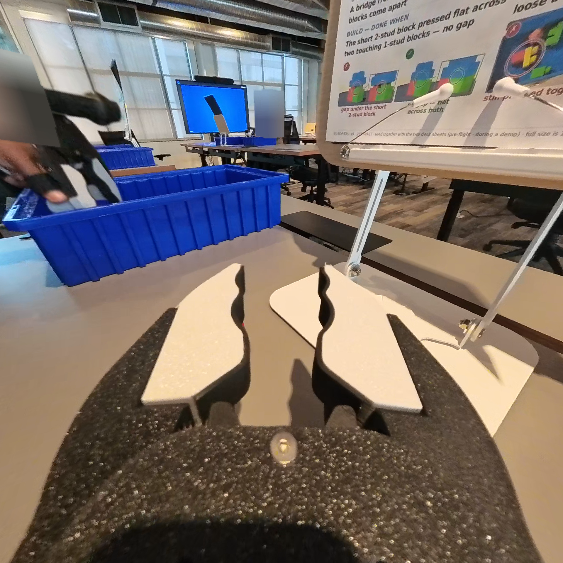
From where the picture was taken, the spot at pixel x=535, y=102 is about 149 mm away.
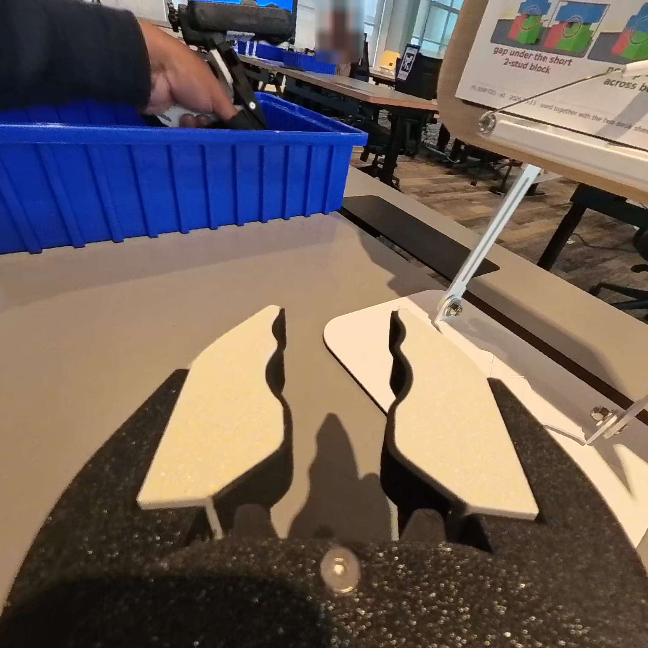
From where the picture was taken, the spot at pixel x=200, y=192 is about 362 mm away.
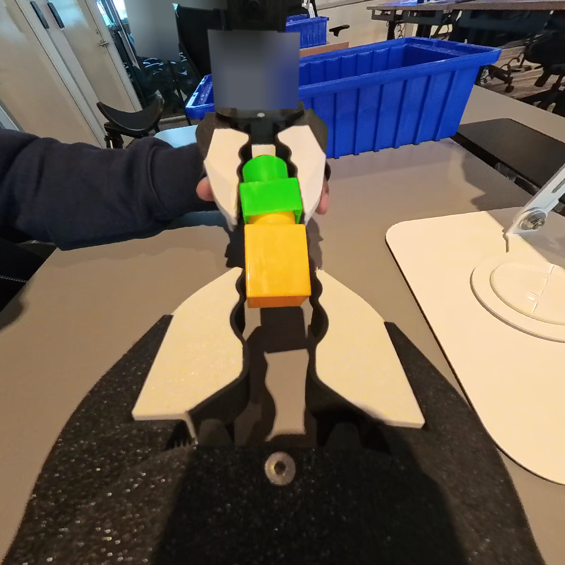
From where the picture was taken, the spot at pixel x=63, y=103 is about 2308 mm away.
